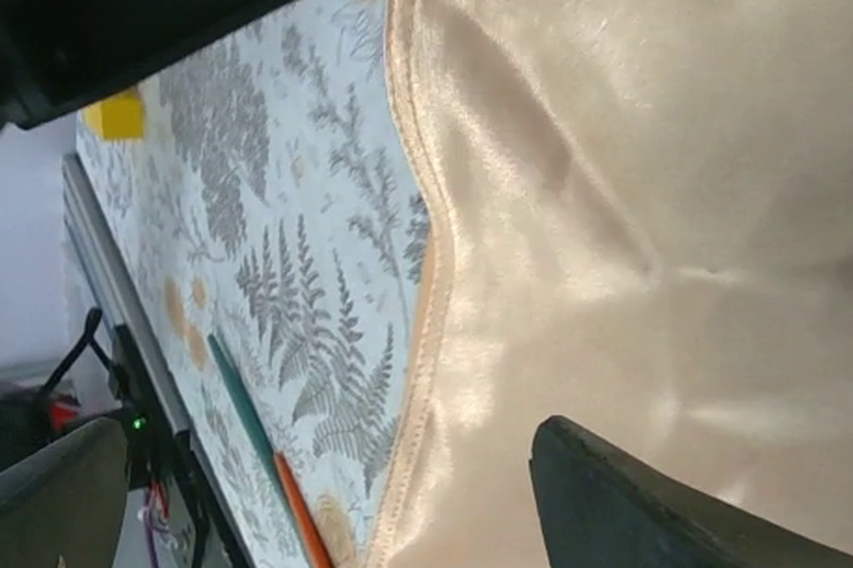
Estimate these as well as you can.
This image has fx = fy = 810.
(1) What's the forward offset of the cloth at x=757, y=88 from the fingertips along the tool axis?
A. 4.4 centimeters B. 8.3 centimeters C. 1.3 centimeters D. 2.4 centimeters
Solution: A. 4.4 centimeters
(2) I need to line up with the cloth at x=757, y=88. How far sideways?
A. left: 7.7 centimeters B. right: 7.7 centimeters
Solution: B. right: 7.7 centimeters
